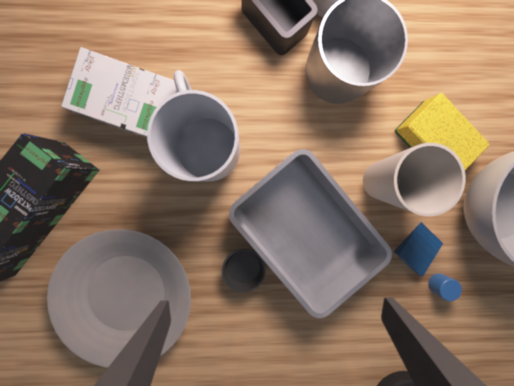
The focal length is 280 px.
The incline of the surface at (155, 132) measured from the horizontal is 90°.
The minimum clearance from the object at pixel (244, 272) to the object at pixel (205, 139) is 94mm.
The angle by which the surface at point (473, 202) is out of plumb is 12°.
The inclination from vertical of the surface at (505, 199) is 90°.
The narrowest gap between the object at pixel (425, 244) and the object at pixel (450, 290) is 19mm.
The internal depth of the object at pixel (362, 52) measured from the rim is 81mm.
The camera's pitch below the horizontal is 87°.
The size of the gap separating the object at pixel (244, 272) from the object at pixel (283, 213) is 4mm.
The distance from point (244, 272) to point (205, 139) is 185mm.
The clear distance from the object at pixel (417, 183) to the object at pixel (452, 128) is 28mm.
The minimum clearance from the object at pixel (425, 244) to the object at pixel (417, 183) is 55mm.
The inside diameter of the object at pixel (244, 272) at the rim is 52mm.
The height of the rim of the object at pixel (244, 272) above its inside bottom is 16mm.
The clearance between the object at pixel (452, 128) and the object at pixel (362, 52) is 65mm.
